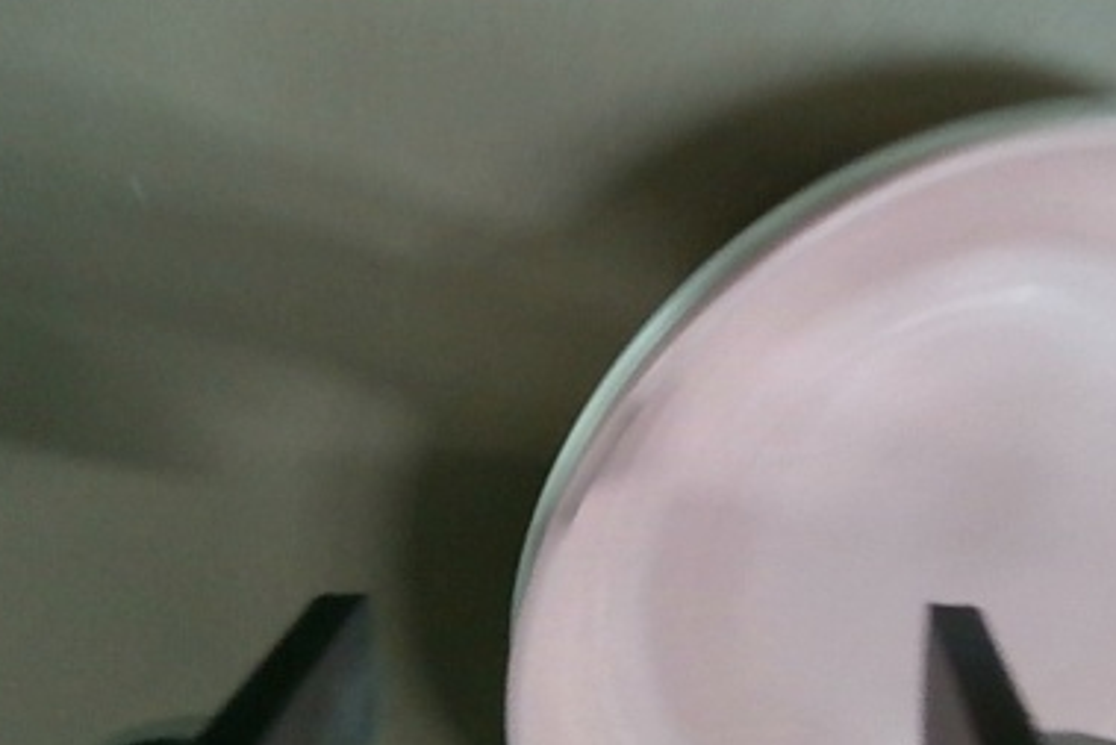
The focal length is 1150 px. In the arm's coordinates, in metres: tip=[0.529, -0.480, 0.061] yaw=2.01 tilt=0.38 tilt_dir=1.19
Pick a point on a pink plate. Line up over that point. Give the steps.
Pink plate: pixel (1085, 372)
Going straight down, the gripper lands at: (607, 558)
Gap right in the picture ≈ 0.092 m
Gap up in the picture ≈ 0.019 m
Picture right, in the arm's axes = (cos(yaw), sin(yaw)) = (cos(2.01), sin(2.01)) = (-0.425, 0.905)
Picture up, in the arm's axes = (-sin(yaw), cos(yaw)) = (-0.905, -0.425)
Move = gap right * picture right + gap up * picture up = 0.092 * (-0.425, 0.905) + 0.019 * (-0.905, -0.425) = (-0.056, 0.075) m
Goal = tip + move = (0.529, -0.480) + (-0.056, 0.075) = (0.473, -0.405) m
Length of the move = sqrt((-0.056)^2 + 0.075^2) = 0.094 m
Already lined up (within 0.02 m)? 0.094 >= 0.02, so no
